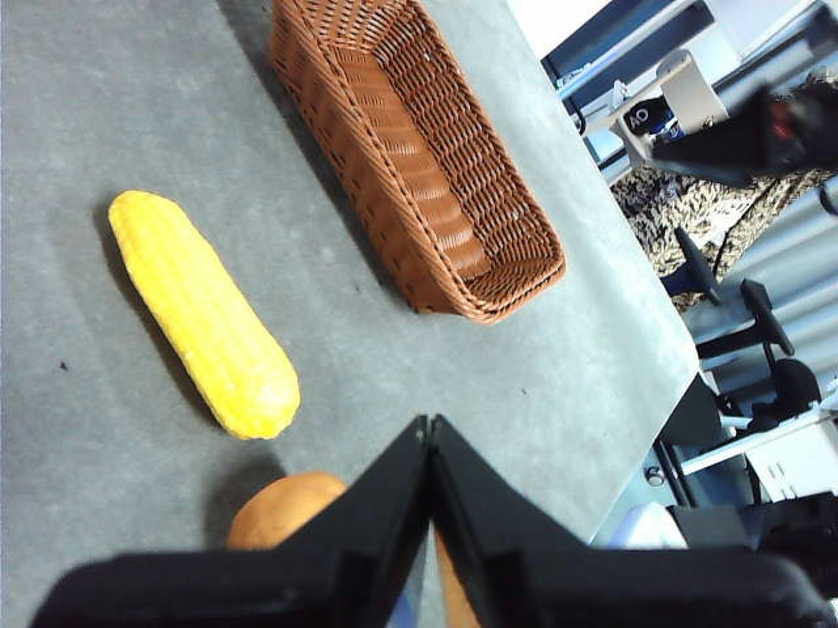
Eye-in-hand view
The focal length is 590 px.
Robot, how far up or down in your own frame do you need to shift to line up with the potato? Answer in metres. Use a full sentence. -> The end-effector-frame vertical offset from the gripper line to the potato comes out to 0.087 m down.
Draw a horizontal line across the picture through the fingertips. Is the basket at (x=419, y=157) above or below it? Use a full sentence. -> In the picture, the basket at (x=419, y=157) is above the fingertips.
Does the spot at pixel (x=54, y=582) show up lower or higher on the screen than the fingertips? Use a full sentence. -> The spot at pixel (x=54, y=582) is lower in the 2D image.
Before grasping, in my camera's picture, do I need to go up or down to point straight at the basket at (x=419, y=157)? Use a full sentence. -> In the wrist camera frame, the gripper points at the basket by going up.
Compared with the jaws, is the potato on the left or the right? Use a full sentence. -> To grasp the potato, the jaws have to slide left.
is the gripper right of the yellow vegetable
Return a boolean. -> true
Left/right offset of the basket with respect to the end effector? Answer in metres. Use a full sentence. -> For the fingers to line up with the basket, the hand should shift 0.008 m left.
